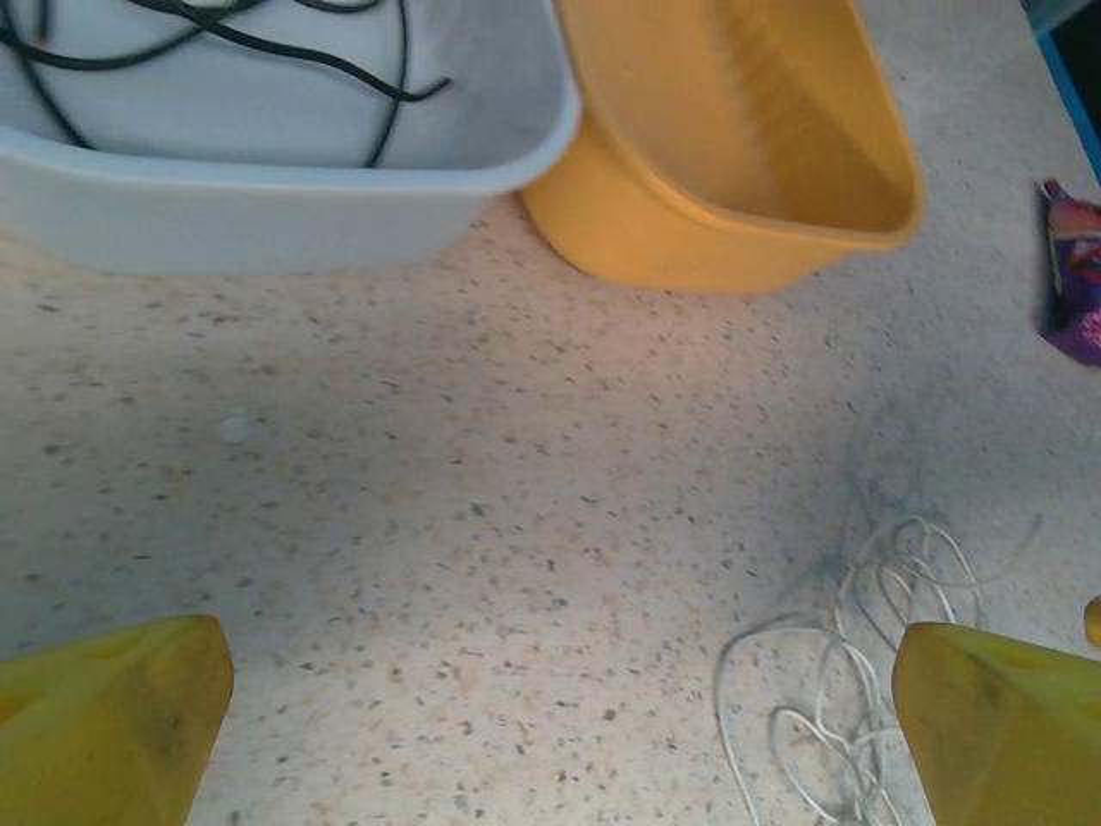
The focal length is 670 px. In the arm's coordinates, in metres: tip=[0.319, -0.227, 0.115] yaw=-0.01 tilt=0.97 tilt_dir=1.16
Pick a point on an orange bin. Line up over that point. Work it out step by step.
Orange bin: pixel (740, 155)
Where the gripper would land: (371, 672)
Gap right in the picture ≈ 0.147 m
Gap up in the picture ≈ 0.231 m
Picture right, in the arm's axes = (cos(yaw), sin(yaw)) = (cos(-0.01), sin(-0.01)) = (1.000, -0.010)
Picture up, in the arm's axes = (-sin(yaw), cos(yaw)) = (0.010, 1.000)
Move = gap right * picture right + gap up * picture up = 0.147 * (1.000, -0.010) + 0.231 * (0.010, 1.000) = (0.149, 0.230) m
New position = tip + move = (0.319, -0.227) + (0.149, 0.230) = (0.468, 0.003) m
Length of the move = sqrt(0.149^2 + 0.230^2) = 0.274 m
Lined up before the move (within 0.02 m)? 0.274 >= 0.02, so no
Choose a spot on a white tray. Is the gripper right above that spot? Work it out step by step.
White tray: pixel (227, 176)
Where the gripper would land: (371, 672)
Gap right in the picture ≈ -0.056 m
Gap up in the picture ≈ 0.090 m
Picture right, in the arm's axes = (cos(yaw), sin(yaw)) = (cos(-0.01), sin(-0.01)) = (1.000, -0.010)
Picture up, in the arm's axes = (-sin(yaw), cos(yaw)) = (0.010, 1.000)
Move = gap right * picture right + gap up * picture up = -0.056 * (1.000, -0.010) + 0.090 * (0.010, 1.000) = (-0.055, 0.091) m
New position = tip + move = (0.319, -0.227) + (-0.055, 0.091) = (0.264, -0.136) m
Length of the move = sqrt((-0.055)^2 + 0.091^2) = 0.106 m
Lined up (within 0.02 m)? 0.106 >= 0.02, so no
